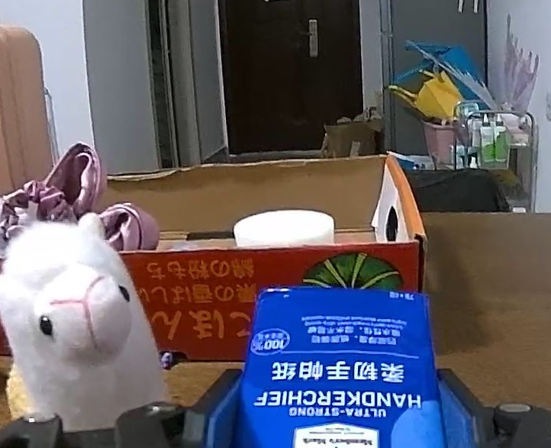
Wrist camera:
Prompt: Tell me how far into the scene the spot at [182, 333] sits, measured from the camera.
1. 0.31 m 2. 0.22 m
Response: 1

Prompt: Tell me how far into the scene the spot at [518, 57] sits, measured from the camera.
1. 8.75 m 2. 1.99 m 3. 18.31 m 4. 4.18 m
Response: 2

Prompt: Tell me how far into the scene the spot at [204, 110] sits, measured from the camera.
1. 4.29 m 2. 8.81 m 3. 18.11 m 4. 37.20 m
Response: 1

